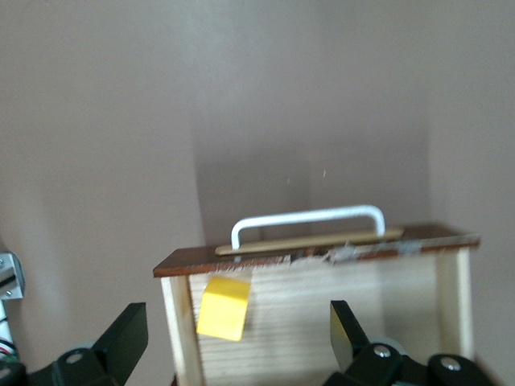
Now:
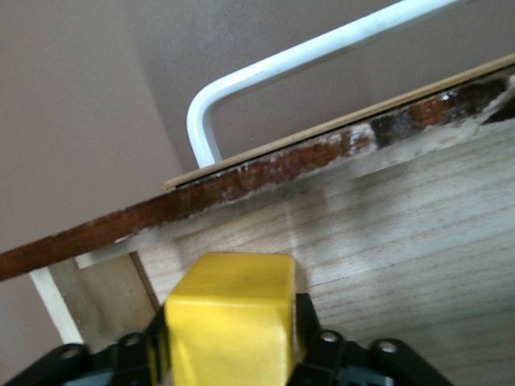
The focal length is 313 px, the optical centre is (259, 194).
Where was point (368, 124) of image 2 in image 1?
[288, 256]
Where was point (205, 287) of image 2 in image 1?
[223, 292]
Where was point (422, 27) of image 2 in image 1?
[339, 184]
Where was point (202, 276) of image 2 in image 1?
[221, 287]
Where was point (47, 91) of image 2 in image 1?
[134, 161]
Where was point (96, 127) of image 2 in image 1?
[157, 188]
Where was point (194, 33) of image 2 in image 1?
[227, 155]
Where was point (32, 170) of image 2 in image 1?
[109, 201]
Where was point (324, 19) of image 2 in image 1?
[294, 167]
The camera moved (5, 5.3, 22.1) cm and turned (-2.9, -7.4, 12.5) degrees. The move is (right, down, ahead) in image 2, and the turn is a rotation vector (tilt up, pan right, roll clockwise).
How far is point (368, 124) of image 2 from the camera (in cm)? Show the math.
Same point in image 1: (288, 256)
Lens distortion: small
With the camera's turn undone = (288, 256) rotated by (2.9, 7.4, -12.5) degrees = (340, 229)
Parallax in y = 229 - 124 = 105 px
Pixels from centre = 229 - 194 = 35 px
Depth = (focal length * move down - pixels from centre * move ahead) / parallax = (313 * 5.3 - 35 * 22.1) / 105 = (1658.9 - 773.5) / 105 = 885.4 / 105 = 8.4 cm
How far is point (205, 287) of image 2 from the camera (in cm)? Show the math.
Same point in image 1: (223, 292)
Lens distortion: small
With the camera's turn undone = (223, 292) rotated by (2.9, 7.4, -12.5) degrees = (283, 276)
Parallax in x = 283 - 205 = 78 px
Pixels from centre = 283 - 259 = 24 px
Depth = (focal length * move right - pixels from centre * move ahead) / parallax = (313 * 5 - 24 * 22.1) / 78 = (1565 - 530.4) / 78 = 1034.6 / 78 = 13.3 cm
